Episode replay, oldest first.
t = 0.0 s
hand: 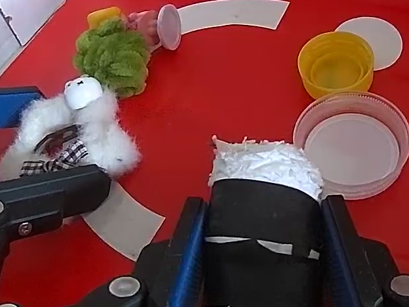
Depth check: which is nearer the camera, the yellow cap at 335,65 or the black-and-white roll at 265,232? Going with the black-and-white roll.
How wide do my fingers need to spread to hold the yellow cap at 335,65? Just about 3.1 cm.
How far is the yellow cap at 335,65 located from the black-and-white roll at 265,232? Looks like 8.2 cm.
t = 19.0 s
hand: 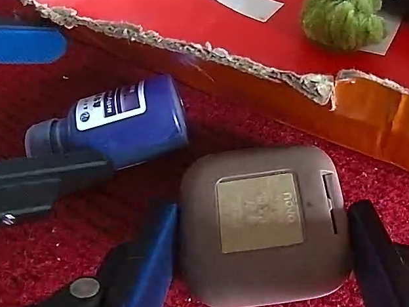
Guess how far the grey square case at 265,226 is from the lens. About 10.5 cm from the camera.
